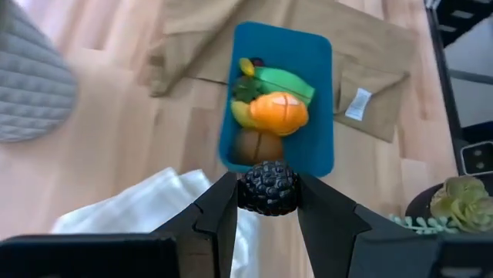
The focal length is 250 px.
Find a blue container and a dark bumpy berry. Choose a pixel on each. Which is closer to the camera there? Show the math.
Blue container: pixel (295, 51), depth ≈ 34.0 cm
Dark bumpy berry: pixel (267, 184), depth ≈ 10.0 cm
Comparison: 10.0 < 34.0
Closer to the camera: dark bumpy berry
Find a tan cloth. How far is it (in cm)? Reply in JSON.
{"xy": [372, 43], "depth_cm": 42.4}
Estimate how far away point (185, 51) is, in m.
0.35
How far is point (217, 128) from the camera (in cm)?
33.5
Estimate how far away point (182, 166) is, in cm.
31.2
